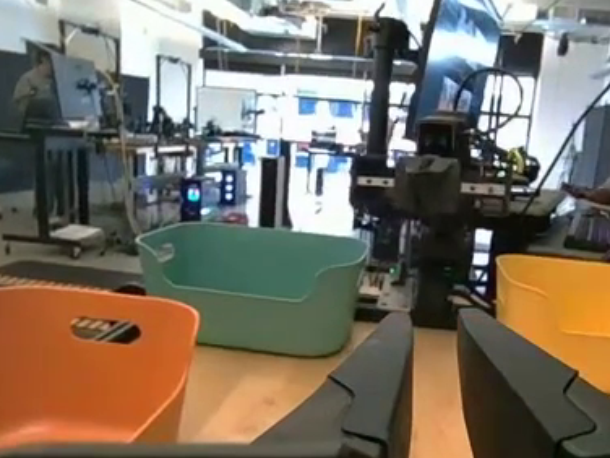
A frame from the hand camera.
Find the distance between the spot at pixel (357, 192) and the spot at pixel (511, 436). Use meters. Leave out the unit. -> 0.57
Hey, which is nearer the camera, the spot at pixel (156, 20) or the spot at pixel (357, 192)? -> spot at pixel (357, 192)
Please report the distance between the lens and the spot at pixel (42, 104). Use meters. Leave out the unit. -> 4.44
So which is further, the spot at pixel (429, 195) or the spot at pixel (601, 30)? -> spot at pixel (601, 30)
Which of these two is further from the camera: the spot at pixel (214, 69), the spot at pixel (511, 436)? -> spot at pixel (214, 69)
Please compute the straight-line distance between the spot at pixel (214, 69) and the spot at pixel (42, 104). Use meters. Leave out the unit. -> 1.64
